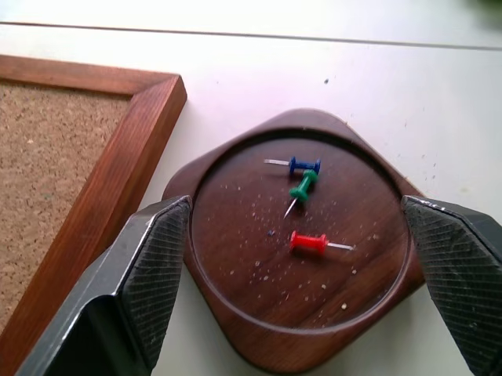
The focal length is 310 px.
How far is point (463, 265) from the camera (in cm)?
7.1
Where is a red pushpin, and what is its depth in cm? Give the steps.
Pixel: (299, 240)
Opposite edges: (290, 241), (353, 248)
Span in the image = sqrt((353 - 290)^2 + (248 - 241)^2) = 63 px
Real span ≈ 2.4 cm
Distance = focal length * real span / span in the image = 310 * 2.4 / 63 = 11.8 cm
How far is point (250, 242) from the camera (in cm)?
11.9
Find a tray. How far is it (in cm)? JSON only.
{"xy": [288, 309], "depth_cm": 10.6}
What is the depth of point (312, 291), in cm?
10.8
